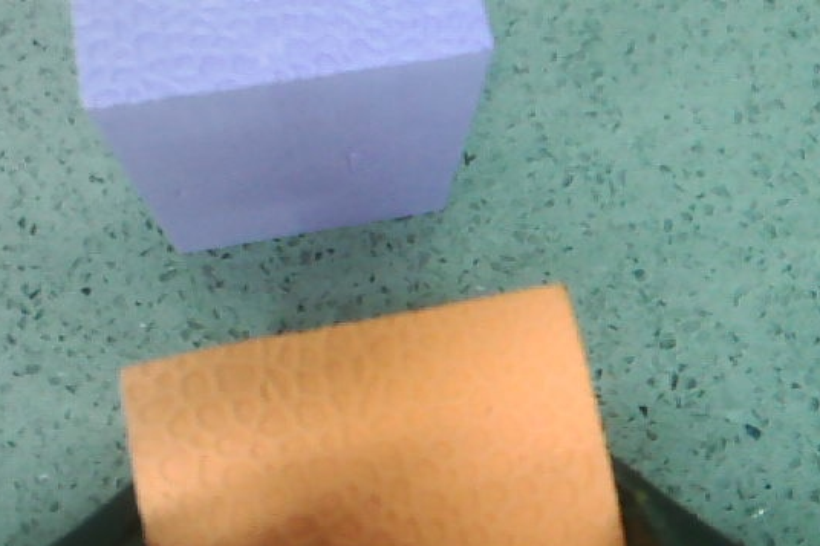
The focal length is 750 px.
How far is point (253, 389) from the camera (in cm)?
9.6
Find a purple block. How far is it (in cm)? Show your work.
Location: (257, 118)
Opposite edges: (98, 125), (468, 125)
Size in the image = 468 - 98 = 370 px
Physical size ≈ 6.0 cm
Distance = focal length * physical size / size in the image = 750 * 6.0 / 370 = 12.2 cm
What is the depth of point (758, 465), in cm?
15.6
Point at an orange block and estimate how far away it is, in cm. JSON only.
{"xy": [377, 497], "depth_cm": 9.4}
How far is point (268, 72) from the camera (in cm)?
10.7
